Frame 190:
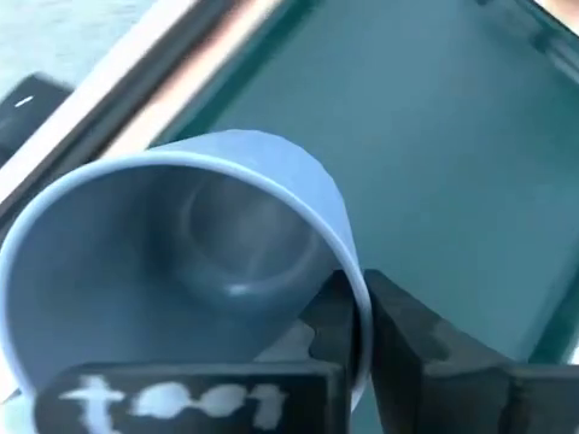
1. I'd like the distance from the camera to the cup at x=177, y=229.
16.0 centimetres
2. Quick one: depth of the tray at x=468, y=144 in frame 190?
32.0 centimetres
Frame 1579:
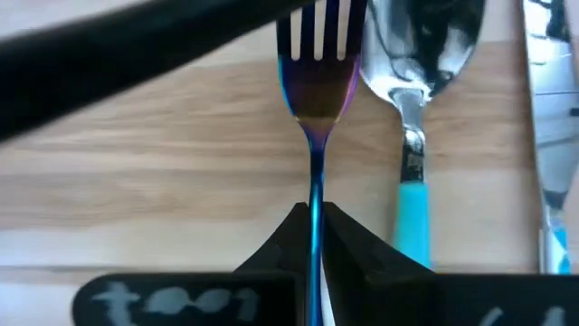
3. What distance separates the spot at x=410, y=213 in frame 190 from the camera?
30.7 centimetres
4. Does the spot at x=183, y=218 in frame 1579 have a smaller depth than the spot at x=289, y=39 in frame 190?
Yes
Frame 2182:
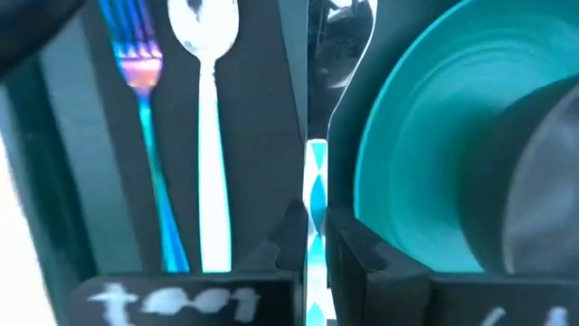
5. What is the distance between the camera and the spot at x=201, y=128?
19.2 centimetres
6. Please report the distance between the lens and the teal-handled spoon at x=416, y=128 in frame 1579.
10.6 centimetres
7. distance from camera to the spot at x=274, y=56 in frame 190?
32.4 centimetres
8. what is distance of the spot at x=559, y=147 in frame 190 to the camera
32.5 centimetres
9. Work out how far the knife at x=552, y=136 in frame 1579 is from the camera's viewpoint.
10.7 centimetres
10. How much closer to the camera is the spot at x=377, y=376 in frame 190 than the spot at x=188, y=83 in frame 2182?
10.4 centimetres
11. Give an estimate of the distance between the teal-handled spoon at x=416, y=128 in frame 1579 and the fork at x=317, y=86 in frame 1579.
3.9 centimetres
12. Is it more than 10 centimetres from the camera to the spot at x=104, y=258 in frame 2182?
Yes
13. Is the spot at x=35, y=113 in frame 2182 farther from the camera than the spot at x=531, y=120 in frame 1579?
Yes
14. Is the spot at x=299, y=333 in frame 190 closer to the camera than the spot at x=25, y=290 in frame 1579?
Yes
